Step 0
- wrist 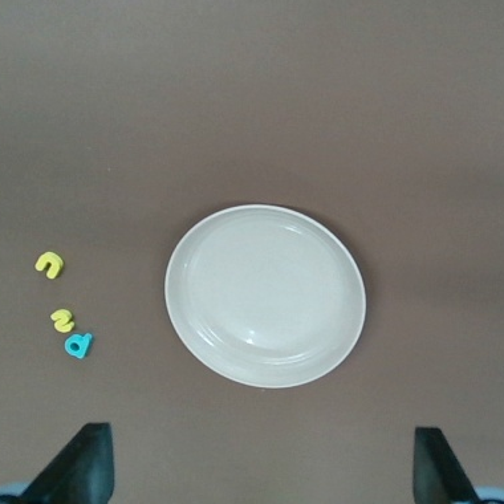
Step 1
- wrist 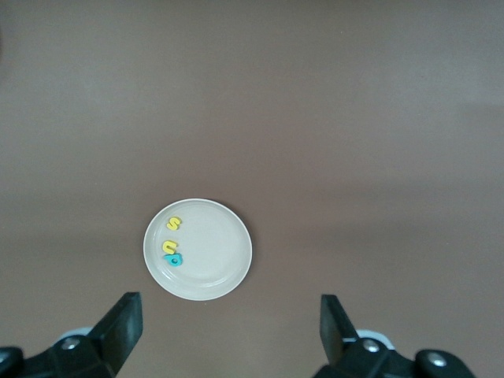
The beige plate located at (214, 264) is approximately 19.9 cm in width.
